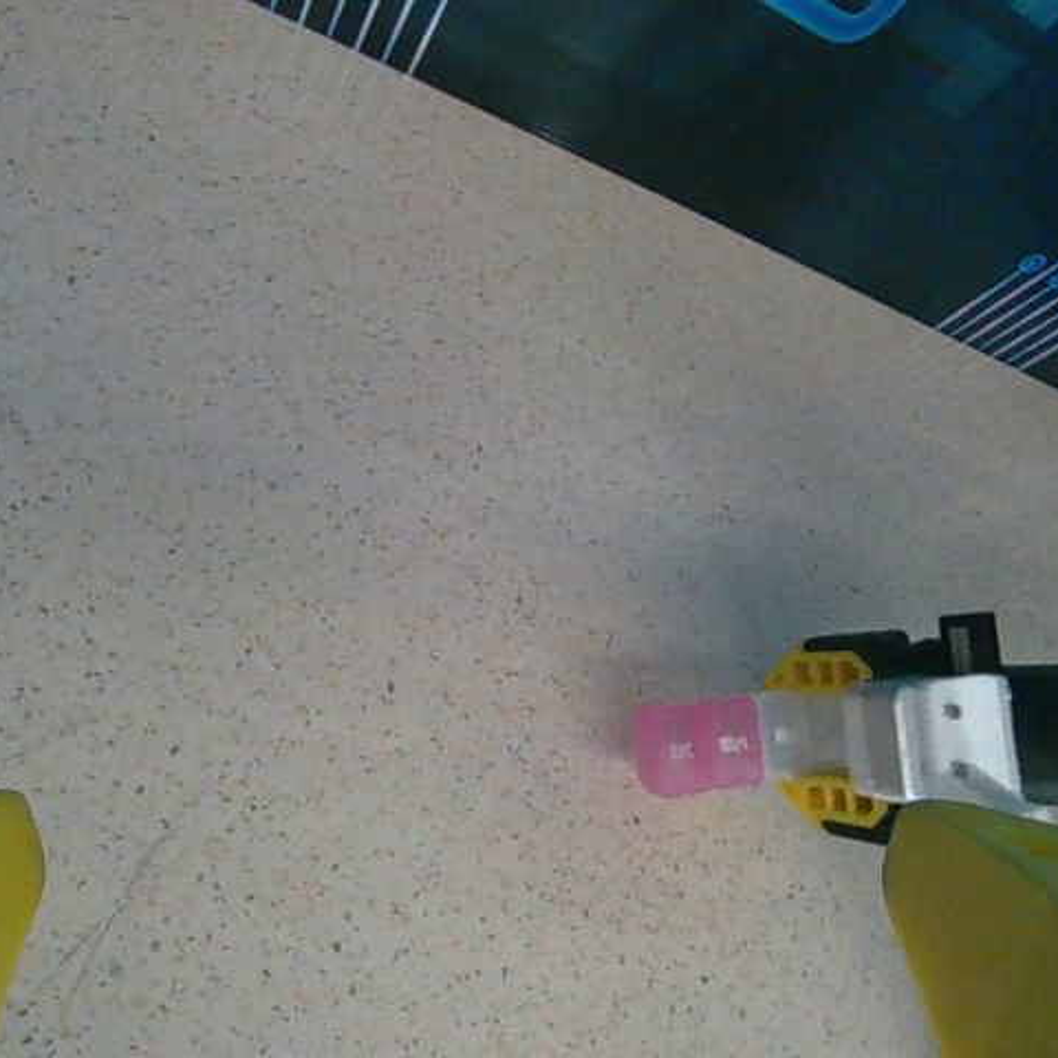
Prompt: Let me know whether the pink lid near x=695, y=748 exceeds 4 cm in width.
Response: yes

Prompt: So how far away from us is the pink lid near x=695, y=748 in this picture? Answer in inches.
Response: about 15.2 in

